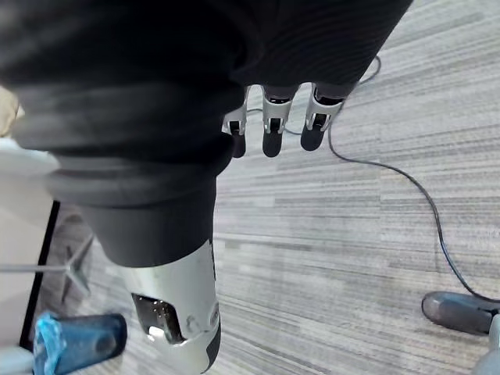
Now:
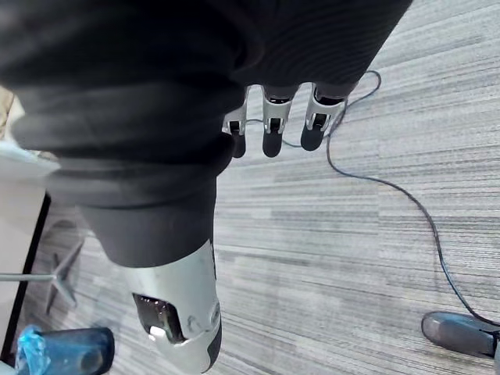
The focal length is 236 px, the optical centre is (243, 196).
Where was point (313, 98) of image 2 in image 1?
on the gripper
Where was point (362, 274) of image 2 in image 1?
[364, 261]
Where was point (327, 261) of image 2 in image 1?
[331, 245]
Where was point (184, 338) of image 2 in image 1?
on the gripper
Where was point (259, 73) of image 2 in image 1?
on the gripper
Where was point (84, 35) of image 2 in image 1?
on the gripper
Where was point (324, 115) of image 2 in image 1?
on the gripper
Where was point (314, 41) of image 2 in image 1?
on the gripper
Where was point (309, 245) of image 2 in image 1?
[315, 229]
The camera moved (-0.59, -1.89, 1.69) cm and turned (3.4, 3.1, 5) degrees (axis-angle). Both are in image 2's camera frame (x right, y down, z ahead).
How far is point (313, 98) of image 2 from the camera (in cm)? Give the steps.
In image 1: it moves with the camera, so can't triangulate
Estimated depth ≈ 12.9 cm
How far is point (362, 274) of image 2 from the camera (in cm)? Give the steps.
In image 1: (364, 261)
Lens distortion: small
With the camera's turn undone = (364, 261) rotated by (-3.4, -3.1, -5) degrees = (356, 264)
Parallax in y = 264 − 274 = -10 px
Pixels from centre = 264 − 196 = 68 px
Depth = (focal length × move down − pixels from centre × move ahead) / parallax = (236 × (-1.89) − 68 × 1.69) / (-10) = (-446.04 − 114.92) / (-10) = -560.96 / (-10) = 56.1 cm
